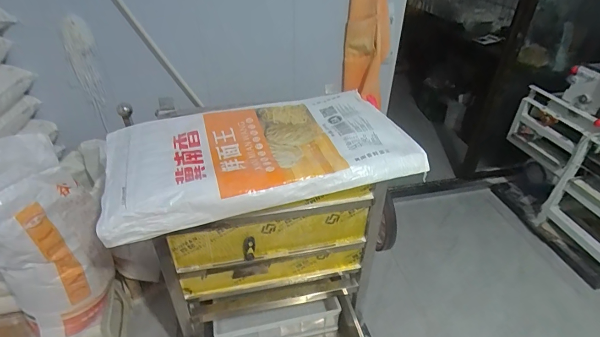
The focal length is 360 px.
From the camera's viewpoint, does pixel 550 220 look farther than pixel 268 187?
Yes

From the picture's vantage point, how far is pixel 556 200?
1.985 m

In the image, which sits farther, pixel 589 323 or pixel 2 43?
pixel 589 323

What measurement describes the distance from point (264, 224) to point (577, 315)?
164.0 centimetres

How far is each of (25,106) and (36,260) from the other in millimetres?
641

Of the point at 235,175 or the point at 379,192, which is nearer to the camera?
the point at 235,175

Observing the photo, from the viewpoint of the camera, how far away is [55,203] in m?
1.087

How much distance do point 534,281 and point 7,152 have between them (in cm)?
233.3

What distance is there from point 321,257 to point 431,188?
1428mm

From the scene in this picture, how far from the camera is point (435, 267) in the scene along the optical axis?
74.37 inches

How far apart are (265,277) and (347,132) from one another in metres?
0.558

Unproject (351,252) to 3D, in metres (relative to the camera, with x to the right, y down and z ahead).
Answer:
(0.176, 0.287, 1.219)

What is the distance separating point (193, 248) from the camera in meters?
1.055

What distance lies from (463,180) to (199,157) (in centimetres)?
206.7

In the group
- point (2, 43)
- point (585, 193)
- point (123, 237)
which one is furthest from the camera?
point (585, 193)

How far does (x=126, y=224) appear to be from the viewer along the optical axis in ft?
2.797

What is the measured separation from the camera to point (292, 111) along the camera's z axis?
1201mm

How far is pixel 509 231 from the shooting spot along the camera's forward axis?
207.6 centimetres

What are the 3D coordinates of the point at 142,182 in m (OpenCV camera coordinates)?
(-0.397, 0.035, 0.898)

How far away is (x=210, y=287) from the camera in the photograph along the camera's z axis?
1.170 meters

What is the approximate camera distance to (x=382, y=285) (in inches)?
72.45

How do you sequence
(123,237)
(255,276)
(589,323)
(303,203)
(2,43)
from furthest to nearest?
(589,323) > (2,43) > (255,276) > (303,203) > (123,237)

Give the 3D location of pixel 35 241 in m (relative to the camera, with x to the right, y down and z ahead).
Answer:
(-0.780, 0.216, 1.050)
